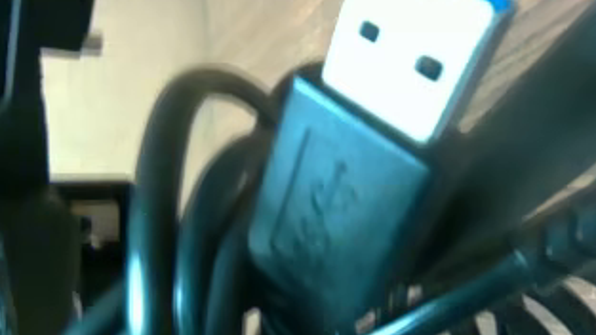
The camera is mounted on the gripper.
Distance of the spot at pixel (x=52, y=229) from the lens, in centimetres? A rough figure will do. Roughly 13 centimeters from the viewpoint.
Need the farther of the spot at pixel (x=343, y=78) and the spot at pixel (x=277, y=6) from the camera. The spot at pixel (x=277, y=6) is deeper.
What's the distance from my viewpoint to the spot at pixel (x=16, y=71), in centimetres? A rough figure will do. 13 centimeters.
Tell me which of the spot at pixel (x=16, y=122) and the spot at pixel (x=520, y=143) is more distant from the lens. The spot at pixel (x=16, y=122) is more distant.
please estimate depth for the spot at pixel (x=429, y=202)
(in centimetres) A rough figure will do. Roughly 8 centimeters.
